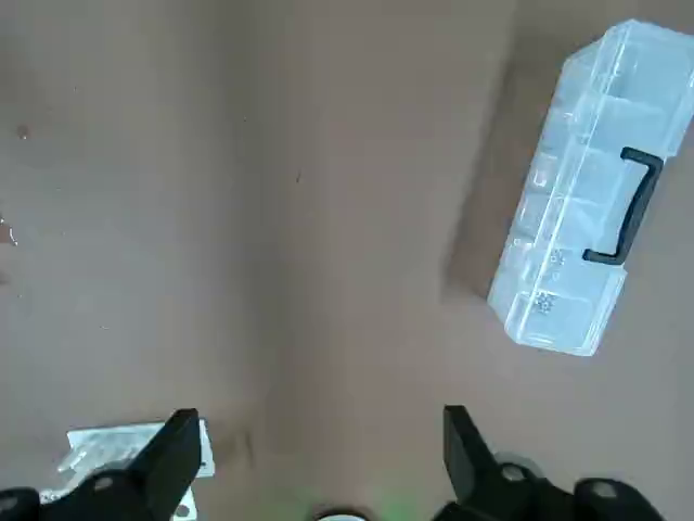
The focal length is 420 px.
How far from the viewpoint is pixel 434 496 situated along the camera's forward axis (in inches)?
27.50

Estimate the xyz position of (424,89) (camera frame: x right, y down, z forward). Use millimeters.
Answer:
(98, -223, 541)

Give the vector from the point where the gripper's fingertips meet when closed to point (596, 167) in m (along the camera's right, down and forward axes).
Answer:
(0.285, -0.160, 0.308)

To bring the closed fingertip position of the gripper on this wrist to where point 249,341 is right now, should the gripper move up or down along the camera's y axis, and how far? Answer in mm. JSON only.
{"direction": "down", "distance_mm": 64}

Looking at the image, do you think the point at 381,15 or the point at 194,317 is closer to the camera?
the point at 381,15

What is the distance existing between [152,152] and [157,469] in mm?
539

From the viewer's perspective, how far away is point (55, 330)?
2.050ft

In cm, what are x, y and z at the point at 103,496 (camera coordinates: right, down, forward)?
(-5.3, 5.1, 9.1)

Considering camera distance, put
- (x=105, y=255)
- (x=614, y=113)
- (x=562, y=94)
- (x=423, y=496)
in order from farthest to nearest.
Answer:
(x=423, y=496)
(x=105, y=255)
(x=562, y=94)
(x=614, y=113)

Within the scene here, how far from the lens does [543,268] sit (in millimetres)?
493

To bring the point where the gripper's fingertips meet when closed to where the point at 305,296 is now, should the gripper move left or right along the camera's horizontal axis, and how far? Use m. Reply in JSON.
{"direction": "left", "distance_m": 0.054}

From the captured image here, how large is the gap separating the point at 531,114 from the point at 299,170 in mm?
316

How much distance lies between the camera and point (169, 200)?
1.894ft

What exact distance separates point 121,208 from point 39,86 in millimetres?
181

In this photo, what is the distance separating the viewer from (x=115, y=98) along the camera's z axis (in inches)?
21.41

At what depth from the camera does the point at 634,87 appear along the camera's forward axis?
1.488 feet

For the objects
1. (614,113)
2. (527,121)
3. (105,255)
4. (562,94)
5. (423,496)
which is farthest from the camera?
(423,496)

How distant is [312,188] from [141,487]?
49.4 cm

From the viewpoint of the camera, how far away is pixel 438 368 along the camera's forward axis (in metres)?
0.640

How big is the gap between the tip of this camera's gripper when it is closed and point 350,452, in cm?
58.0

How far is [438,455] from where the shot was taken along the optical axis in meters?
0.678

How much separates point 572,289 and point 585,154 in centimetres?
15.9

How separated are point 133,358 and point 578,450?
2.361 ft

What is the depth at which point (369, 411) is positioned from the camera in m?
0.658

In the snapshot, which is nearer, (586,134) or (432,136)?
(586,134)

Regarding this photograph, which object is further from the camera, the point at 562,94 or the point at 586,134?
the point at 562,94

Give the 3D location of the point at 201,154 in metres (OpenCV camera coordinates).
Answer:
(-0.198, -0.145, 0.562)
